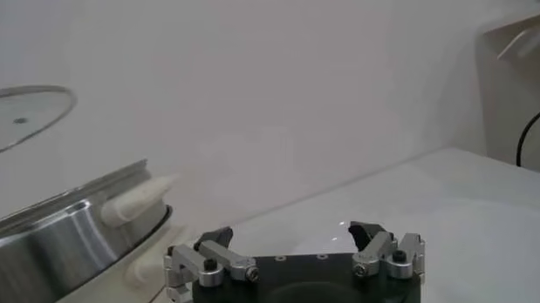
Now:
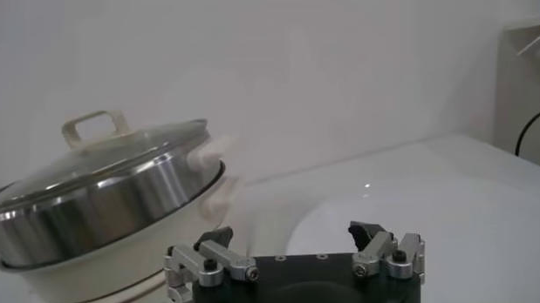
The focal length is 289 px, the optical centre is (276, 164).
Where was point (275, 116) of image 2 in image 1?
[246, 147]
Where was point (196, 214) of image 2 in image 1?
[129, 276]
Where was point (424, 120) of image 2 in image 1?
[410, 136]
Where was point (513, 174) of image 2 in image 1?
[521, 187]
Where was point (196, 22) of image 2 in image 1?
[152, 54]
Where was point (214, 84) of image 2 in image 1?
[177, 119]
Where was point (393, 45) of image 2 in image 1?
[364, 60]
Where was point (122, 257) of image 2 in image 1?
out of view
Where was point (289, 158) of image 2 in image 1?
[267, 191]
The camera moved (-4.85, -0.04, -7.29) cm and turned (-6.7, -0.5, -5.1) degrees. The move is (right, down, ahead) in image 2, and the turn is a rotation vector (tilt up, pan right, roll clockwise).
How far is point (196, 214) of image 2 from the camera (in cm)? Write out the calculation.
Match in image 1: (129, 276)
Lens distortion: small
Without the rotation = (129, 276) rotated by (6.7, 0.5, 5.1) degrees = (130, 226)
Parallax in x = 130 - 196 = -66 px
Pixels from centre = 130 - 276 = -146 px
Depth = (focal length * move right - pixels from centre * move ahead) / parallax = (289 * (-4.85) - (-146) * (-7.29)) / (-66) = (-1401.65 - 1064.34) / (-66) = -2465.99 / (-66) = 37.4 cm
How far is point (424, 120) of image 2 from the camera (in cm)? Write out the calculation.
Match in image 1: (410, 136)
Lens distortion: small
Without the rotation = (410, 136) rotated by (6.7, 0.5, 5.1) degrees = (419, 114)
Parallax in y = 114 - 120 = -6 px, too small to triangulate
Depth ≈ 66.3 cm
